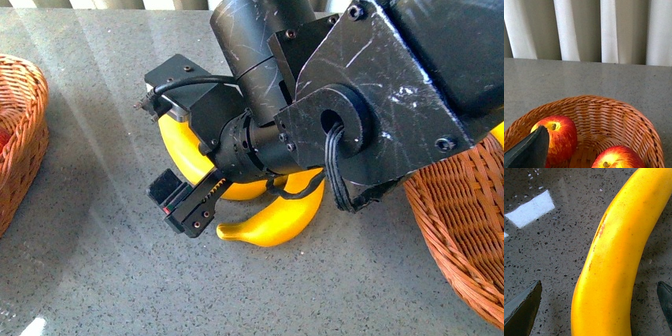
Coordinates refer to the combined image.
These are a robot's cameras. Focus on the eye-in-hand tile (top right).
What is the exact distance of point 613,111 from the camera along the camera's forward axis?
1.312 feet

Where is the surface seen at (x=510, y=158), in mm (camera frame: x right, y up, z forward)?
(-25, -24, 80)

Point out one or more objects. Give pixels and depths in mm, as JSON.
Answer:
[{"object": "wicker basket", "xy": [652, 135], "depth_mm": 330}]

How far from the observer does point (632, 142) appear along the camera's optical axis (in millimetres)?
371

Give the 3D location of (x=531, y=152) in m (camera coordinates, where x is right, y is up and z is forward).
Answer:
(-0.019, -0.024, 0.086)

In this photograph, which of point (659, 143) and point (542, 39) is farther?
point (542, 39)

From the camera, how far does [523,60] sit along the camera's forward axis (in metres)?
0.743

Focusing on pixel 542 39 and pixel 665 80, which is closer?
pixel 665 80

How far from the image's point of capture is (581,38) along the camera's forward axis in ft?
2.179

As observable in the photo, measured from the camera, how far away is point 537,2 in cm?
65.0

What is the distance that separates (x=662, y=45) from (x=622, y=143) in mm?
333

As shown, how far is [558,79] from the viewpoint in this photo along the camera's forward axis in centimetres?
62.9

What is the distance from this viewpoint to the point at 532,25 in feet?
2.202

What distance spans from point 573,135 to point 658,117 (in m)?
0.203

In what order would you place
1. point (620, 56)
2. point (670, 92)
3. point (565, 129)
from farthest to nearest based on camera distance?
point (620, 56) → point (670, 92) → point (565, 129)

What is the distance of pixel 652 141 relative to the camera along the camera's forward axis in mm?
320

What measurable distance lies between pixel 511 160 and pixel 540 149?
1.6 cm

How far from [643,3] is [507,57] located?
440 millimetres
